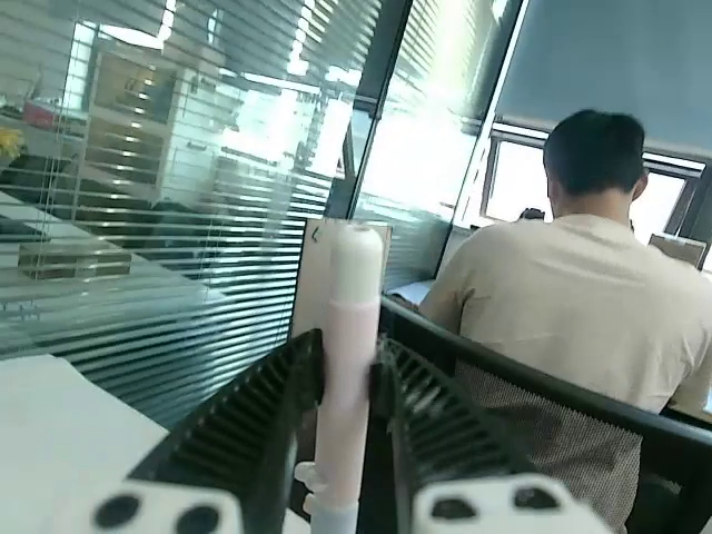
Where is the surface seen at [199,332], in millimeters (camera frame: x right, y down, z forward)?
(-290, 141, 980)

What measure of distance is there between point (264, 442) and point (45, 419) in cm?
62.6

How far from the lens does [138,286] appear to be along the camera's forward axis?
2.792 ft

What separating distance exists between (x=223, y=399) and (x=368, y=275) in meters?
0.047

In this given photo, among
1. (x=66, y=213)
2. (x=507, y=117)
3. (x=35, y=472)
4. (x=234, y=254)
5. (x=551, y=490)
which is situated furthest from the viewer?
(x=507, y=117)

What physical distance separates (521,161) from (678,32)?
27.28 inches

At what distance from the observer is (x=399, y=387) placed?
0.114 meters

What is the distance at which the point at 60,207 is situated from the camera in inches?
28.36

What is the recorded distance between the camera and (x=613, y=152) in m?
0.798

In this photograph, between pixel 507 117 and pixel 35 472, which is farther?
pixel 507 117

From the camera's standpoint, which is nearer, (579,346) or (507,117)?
(579,346)

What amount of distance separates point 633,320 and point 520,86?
157.6 centimetres

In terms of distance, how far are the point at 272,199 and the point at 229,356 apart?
342 millimetres

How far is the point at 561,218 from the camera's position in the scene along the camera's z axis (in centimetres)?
84.3

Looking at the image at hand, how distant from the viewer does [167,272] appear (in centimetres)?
89.6

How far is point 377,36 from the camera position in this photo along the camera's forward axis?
48.31 inches

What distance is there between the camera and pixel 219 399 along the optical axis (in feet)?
0.359

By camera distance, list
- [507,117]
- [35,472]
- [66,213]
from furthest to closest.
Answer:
[507,117] → [66,213] → [35,472]

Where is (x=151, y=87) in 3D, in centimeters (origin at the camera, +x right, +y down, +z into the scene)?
(-30.6, -26.7, 78.6)

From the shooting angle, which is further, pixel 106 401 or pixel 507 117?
pixel 507 117

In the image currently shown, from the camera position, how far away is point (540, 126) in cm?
204.8

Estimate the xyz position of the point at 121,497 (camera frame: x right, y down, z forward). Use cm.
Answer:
(-3.6, 3.7, 7.9)

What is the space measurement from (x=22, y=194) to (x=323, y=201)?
2.170 feet
